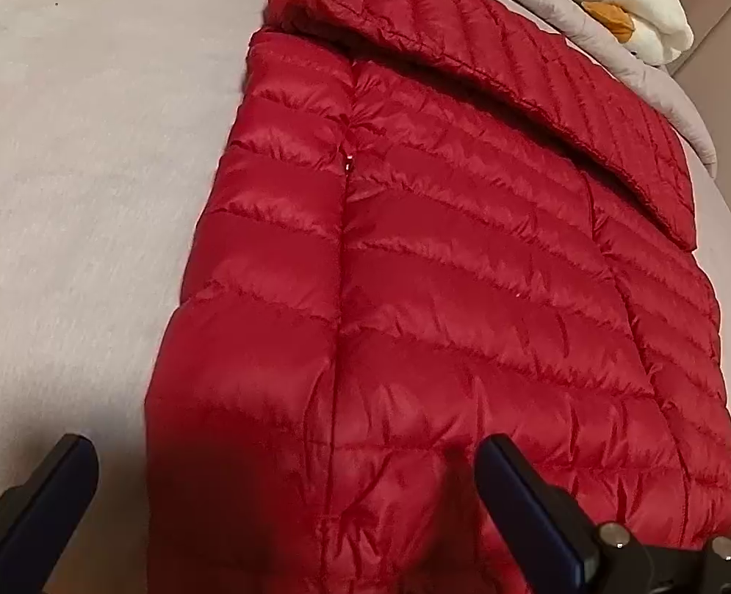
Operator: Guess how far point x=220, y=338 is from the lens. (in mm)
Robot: Its depth is about 117 millimetres.
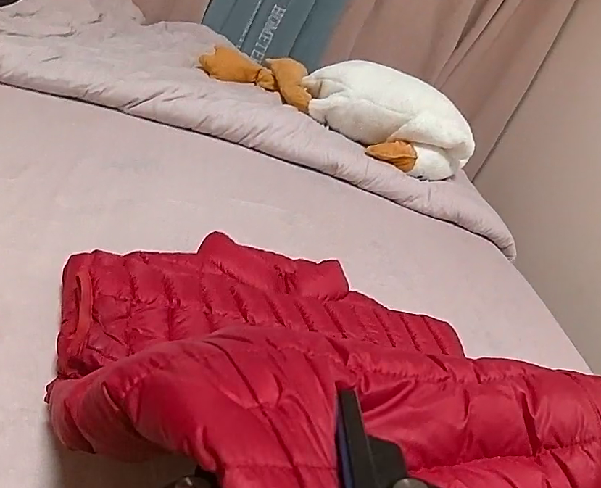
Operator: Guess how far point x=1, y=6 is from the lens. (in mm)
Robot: Its depth is about 914 millimetres.
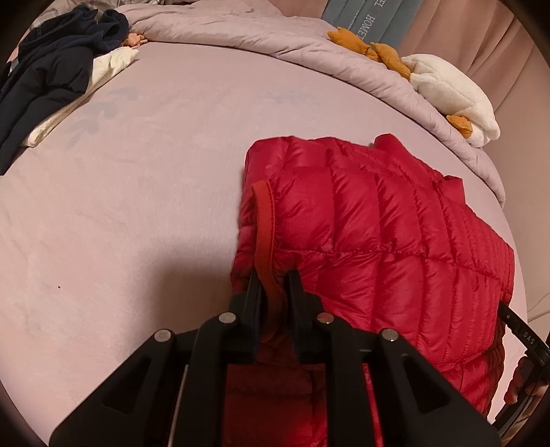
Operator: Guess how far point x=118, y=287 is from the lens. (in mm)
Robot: Its depth is about 108 millimetres.
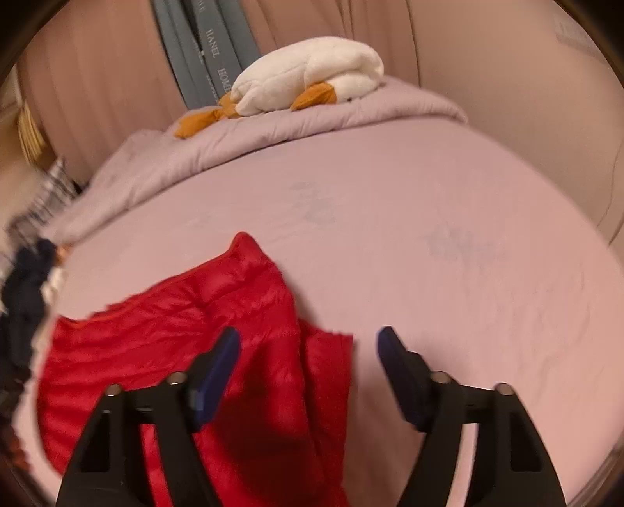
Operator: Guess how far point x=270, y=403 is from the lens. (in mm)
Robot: Its depth is about 127 millimetres.
